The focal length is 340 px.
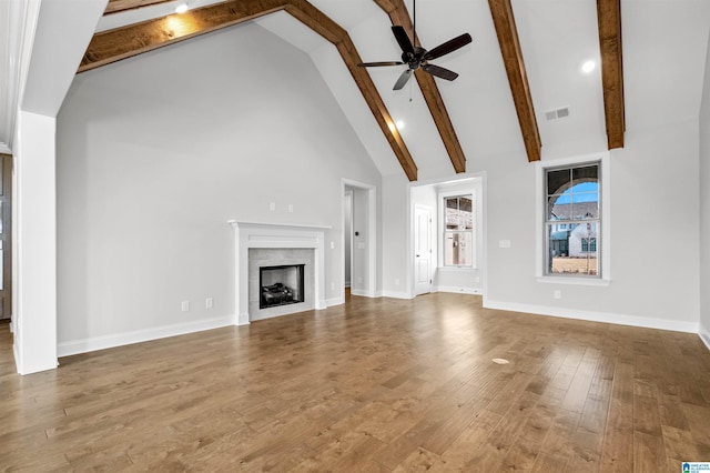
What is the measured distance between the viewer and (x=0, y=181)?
5.19 m

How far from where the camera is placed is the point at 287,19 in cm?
512

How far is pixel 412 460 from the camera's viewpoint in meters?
1.84

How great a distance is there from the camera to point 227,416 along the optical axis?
2.31 meters

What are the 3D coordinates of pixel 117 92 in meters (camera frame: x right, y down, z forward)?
(-2.75, -1.66, 3.93)

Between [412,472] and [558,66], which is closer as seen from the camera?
[412,472]

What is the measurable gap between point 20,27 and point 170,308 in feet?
10.1

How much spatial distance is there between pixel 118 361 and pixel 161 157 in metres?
2.40

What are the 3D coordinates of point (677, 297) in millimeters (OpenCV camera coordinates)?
(4375, 821, 4617)

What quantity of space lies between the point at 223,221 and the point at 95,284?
65.2 inches

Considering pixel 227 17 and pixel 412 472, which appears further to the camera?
pixel 227 17

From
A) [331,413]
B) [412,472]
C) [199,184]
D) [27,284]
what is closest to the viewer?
[412,472]

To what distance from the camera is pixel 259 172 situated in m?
5.30

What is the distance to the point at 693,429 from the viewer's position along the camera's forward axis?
2.14 meters

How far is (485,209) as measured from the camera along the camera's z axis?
6.34 meters

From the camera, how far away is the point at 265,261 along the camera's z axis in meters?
5.43

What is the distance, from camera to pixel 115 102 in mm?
3922

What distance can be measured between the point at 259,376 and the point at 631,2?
5.62 meters

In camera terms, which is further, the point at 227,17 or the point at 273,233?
the point at 273,233

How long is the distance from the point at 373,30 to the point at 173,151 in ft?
11.3

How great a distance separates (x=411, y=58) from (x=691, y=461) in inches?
158

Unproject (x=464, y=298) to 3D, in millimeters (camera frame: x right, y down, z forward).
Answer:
(2387, 1345, 7430)

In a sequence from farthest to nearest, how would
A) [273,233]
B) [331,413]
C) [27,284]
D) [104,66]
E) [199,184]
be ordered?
[273,233] → [199,184] → [104,66] → [27,284] → [331,413]
